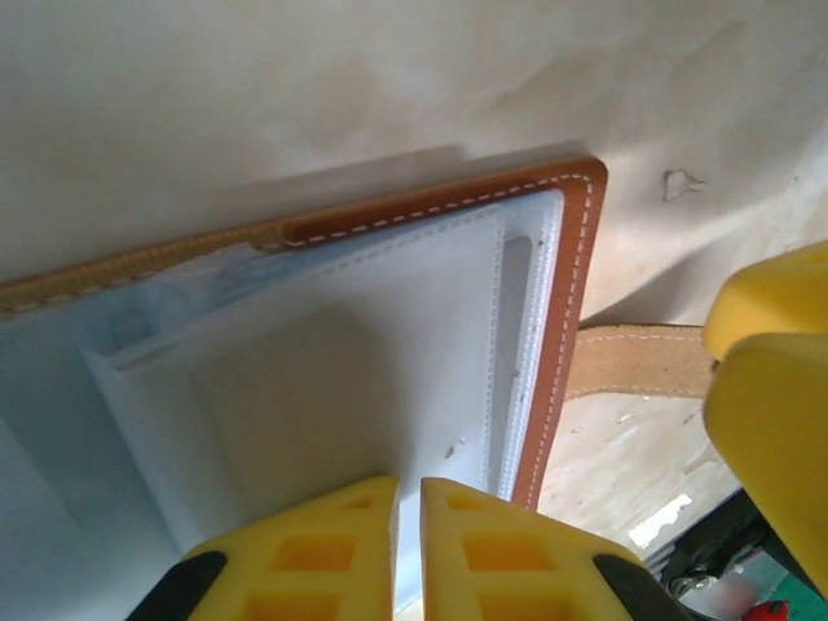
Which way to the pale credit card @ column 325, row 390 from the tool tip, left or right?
left
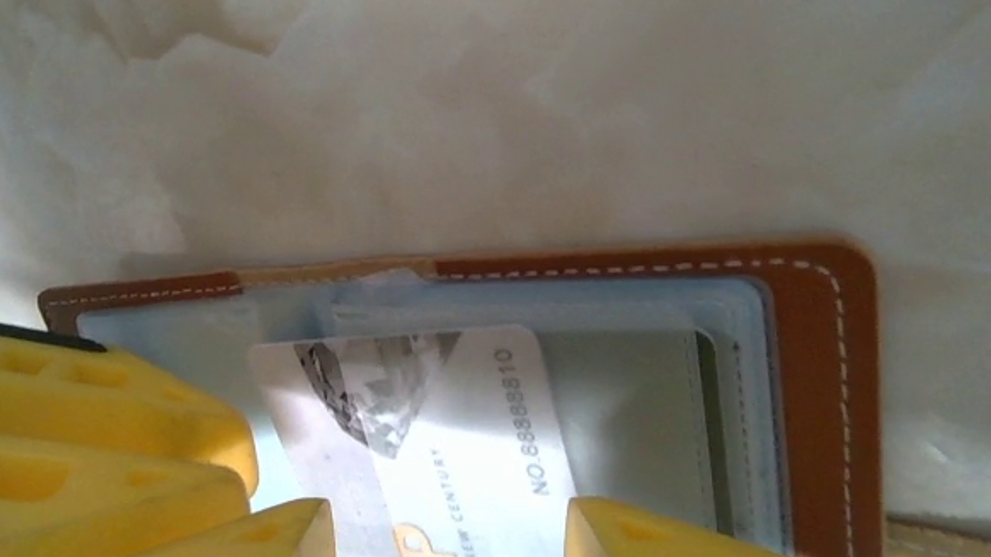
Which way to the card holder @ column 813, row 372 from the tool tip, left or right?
right
